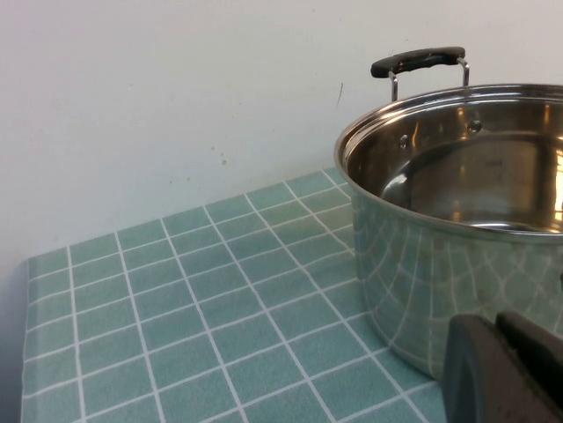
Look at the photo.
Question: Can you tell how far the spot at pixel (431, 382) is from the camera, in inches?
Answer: 13.5 inches

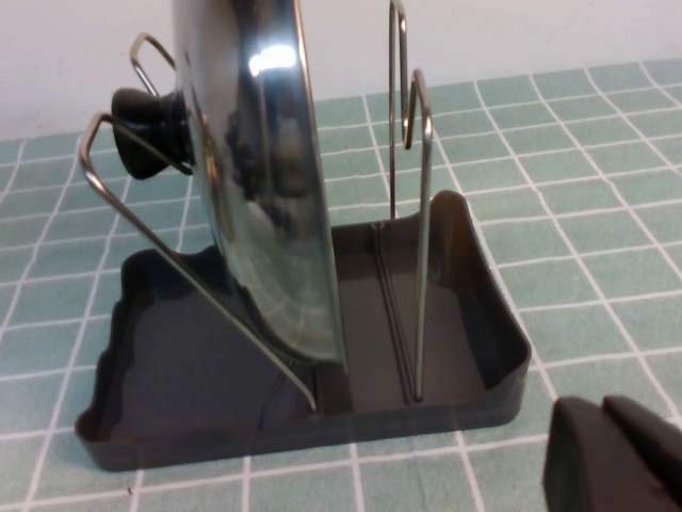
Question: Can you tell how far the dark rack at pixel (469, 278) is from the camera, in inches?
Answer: 18.4 inches

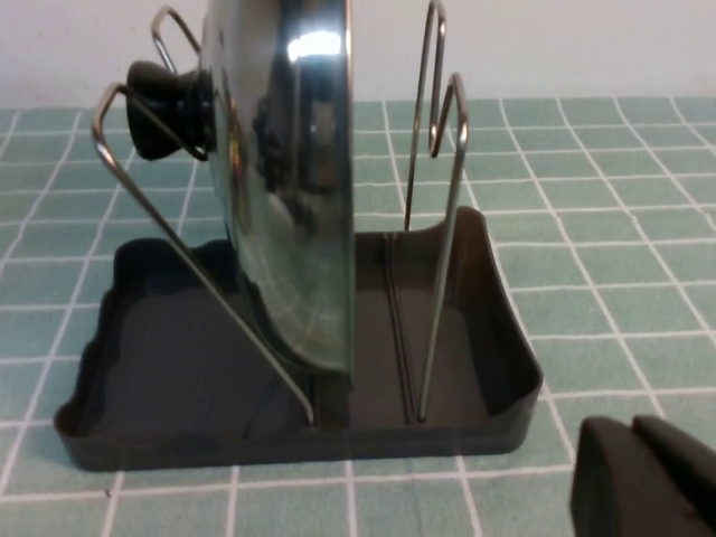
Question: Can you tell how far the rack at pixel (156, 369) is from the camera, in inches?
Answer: 16.6 inches

